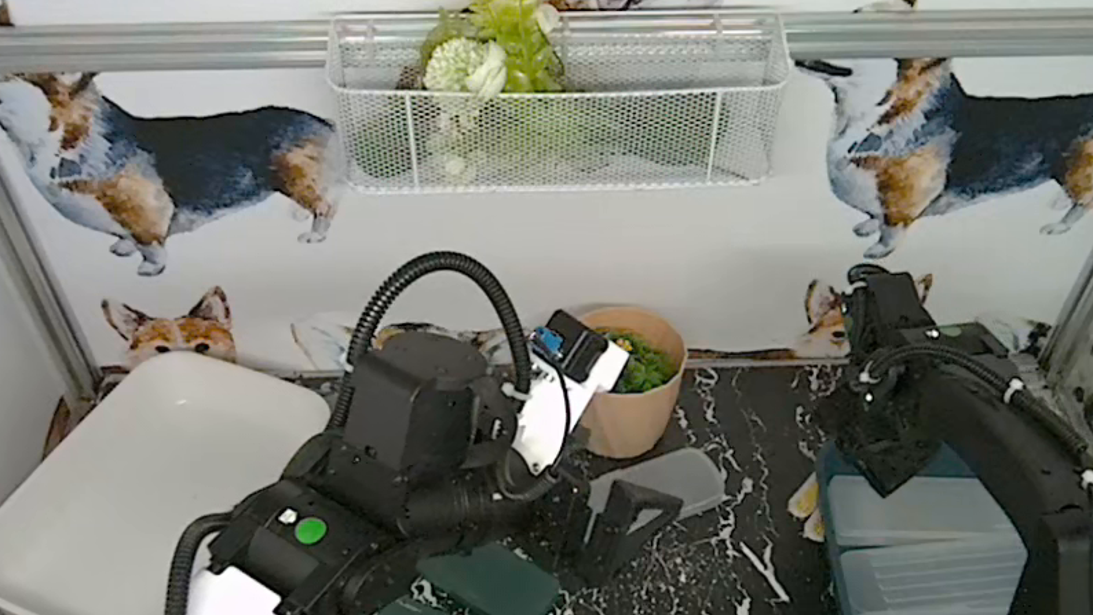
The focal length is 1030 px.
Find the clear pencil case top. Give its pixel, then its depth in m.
(690, 478), 1.136 m
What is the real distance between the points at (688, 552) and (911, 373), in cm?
36.9
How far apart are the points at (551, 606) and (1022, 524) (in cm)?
49.2
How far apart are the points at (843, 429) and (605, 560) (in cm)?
41.5
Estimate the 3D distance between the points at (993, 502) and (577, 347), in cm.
31.8
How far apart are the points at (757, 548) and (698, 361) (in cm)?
29.7
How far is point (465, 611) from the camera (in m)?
1.026
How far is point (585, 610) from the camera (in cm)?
102.8
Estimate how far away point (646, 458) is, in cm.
114.7
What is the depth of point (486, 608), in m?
1.020
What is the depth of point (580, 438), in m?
0.719
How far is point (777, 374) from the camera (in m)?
1.253
